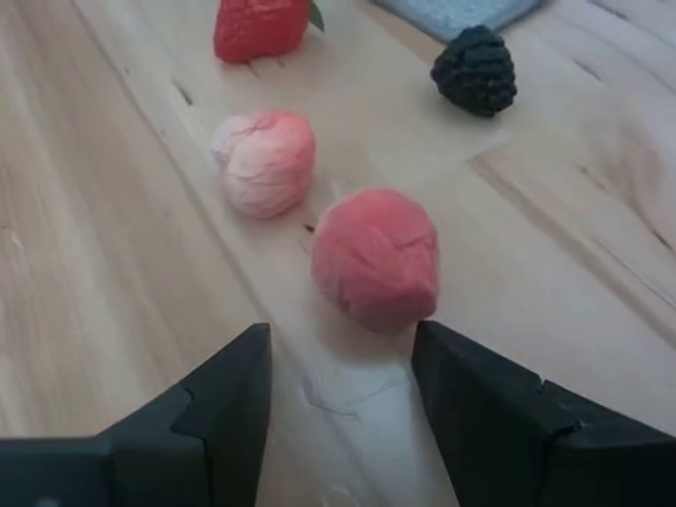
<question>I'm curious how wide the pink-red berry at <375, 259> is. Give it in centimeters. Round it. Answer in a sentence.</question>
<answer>A gripper closing on the pink-red berry at <375, 259> needs an opening of about 3 cm.</answer>
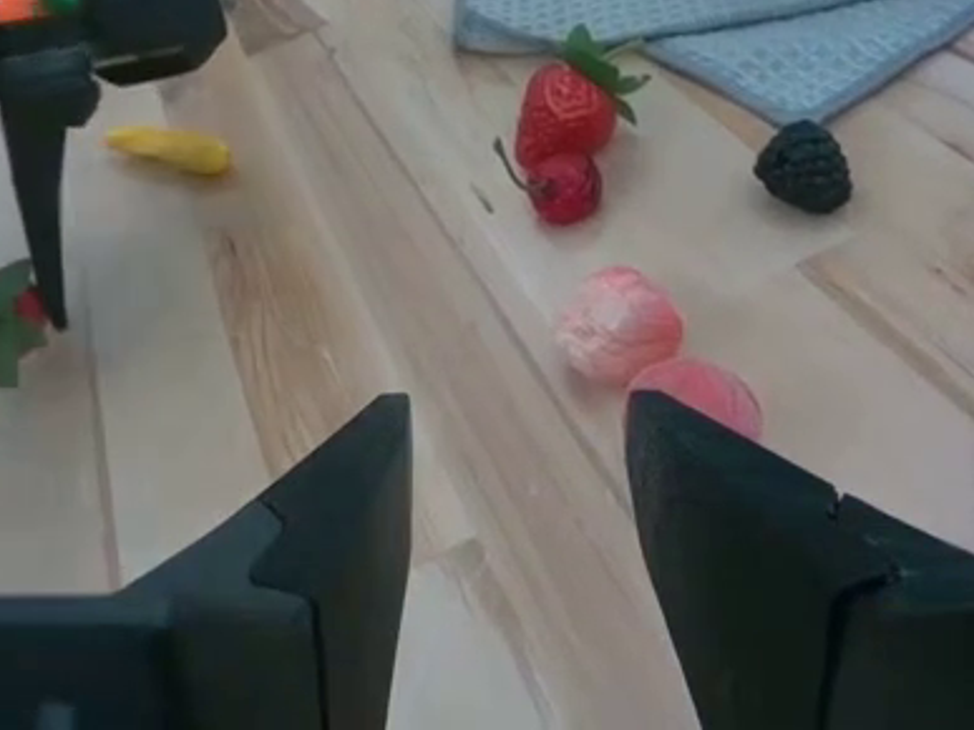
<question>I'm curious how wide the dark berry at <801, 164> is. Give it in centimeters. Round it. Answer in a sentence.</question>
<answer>A gripper closing on the dark berry at <801, 164> needs an opening of about 3 cm.</answer>
